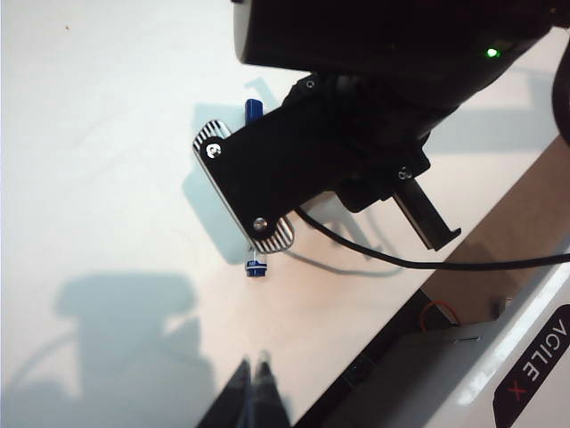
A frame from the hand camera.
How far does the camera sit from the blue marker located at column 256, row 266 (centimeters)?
About 30.1 cm.
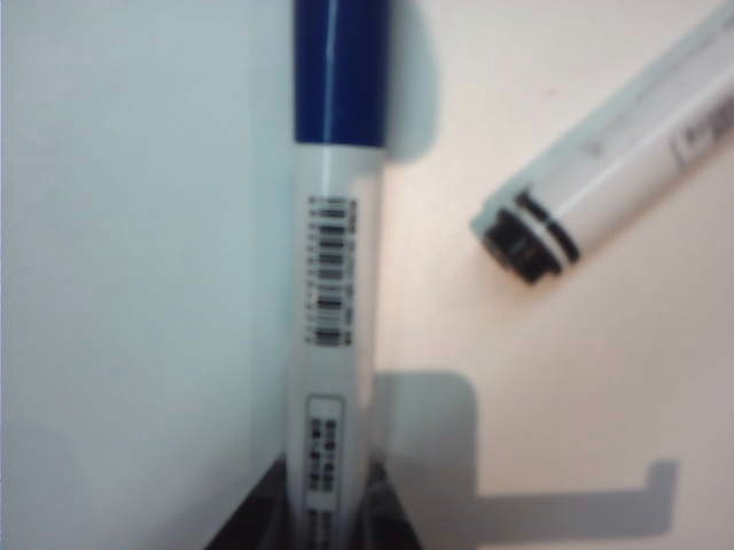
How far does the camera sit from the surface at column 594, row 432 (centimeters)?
About 10.5 cm.
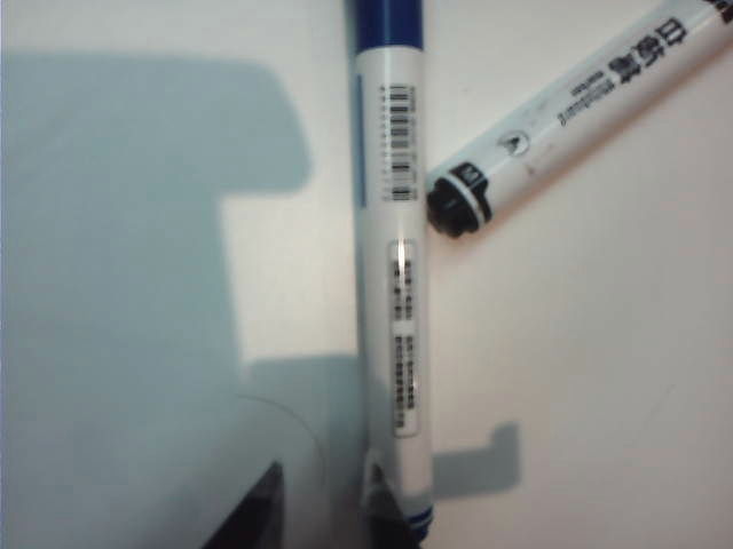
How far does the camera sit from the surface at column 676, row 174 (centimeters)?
About 14.2 cm.
